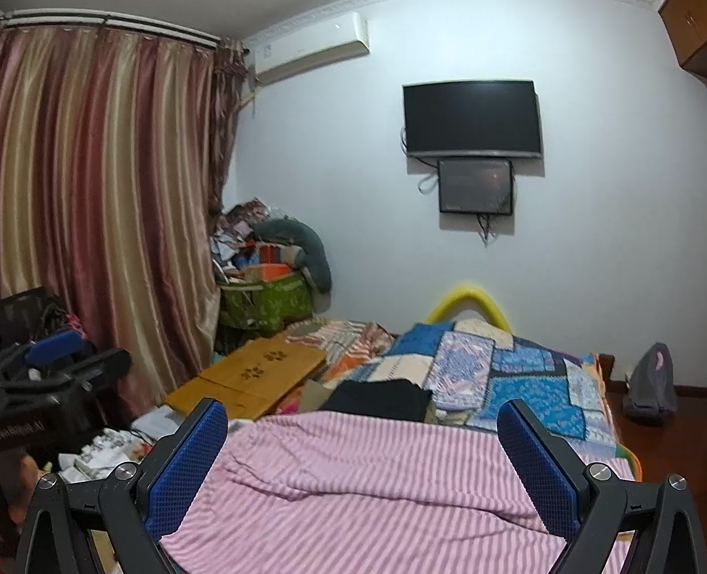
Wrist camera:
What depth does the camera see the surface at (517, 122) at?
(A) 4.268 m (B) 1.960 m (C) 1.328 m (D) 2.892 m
C
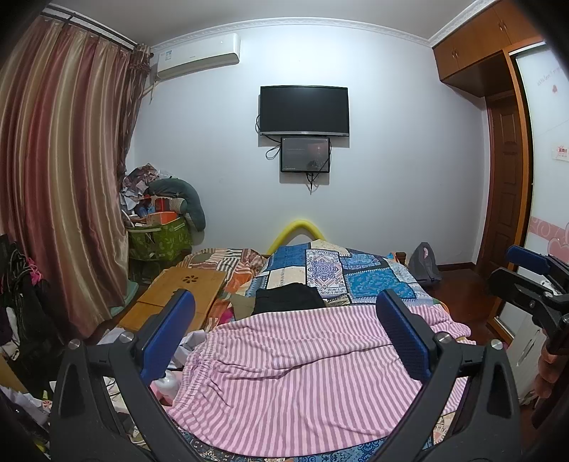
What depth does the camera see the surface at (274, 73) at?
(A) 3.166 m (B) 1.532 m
B
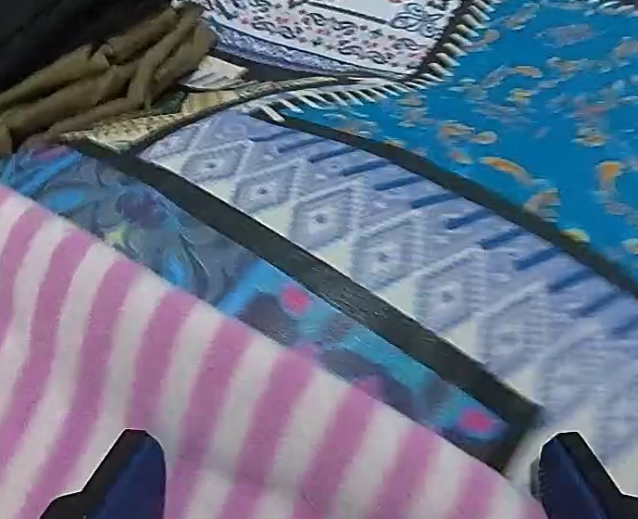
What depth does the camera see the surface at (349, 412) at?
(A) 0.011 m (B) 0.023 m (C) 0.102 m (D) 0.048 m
C
